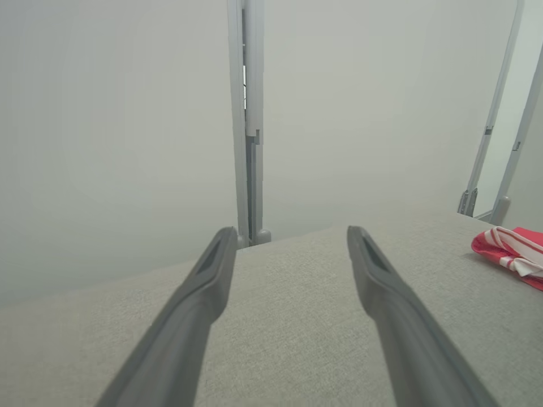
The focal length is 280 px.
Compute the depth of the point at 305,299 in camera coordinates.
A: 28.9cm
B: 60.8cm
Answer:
A
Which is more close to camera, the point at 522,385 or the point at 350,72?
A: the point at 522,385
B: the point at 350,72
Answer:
A
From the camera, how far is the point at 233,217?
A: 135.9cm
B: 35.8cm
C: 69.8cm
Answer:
C
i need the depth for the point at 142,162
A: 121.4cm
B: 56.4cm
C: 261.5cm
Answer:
B
